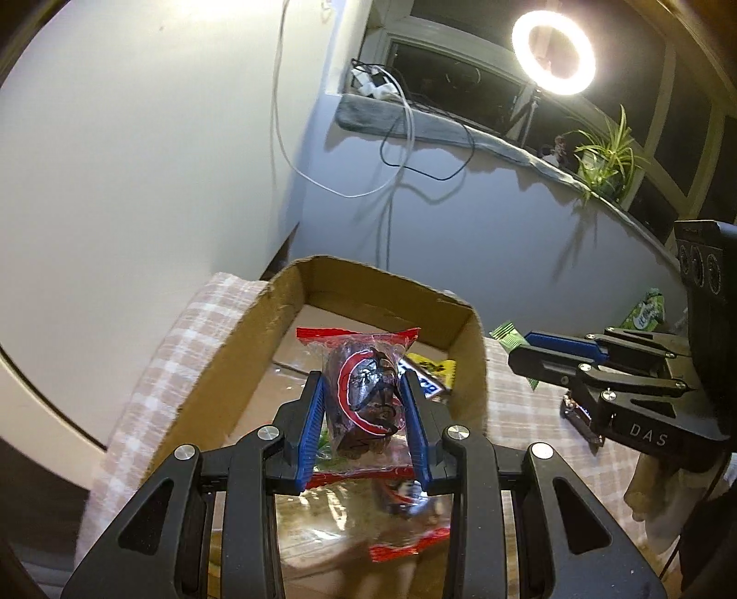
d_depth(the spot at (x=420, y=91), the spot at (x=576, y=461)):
80 centimetres.
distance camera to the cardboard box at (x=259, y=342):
20 centimetres.
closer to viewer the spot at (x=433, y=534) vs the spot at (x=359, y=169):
The spot at (x=433, y=534).
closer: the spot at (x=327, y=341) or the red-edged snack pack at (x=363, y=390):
The red-edged snack pack at (x=363, y=390).
